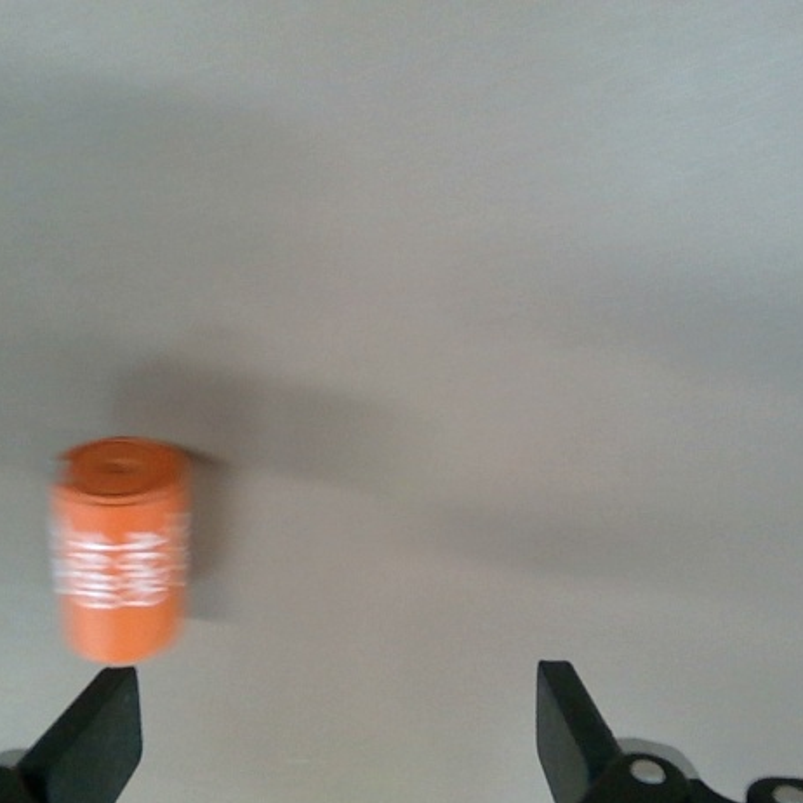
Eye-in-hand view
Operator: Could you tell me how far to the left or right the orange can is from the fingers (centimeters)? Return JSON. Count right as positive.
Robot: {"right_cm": -8.4}
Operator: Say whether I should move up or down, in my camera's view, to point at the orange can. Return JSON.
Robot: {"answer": "up"}
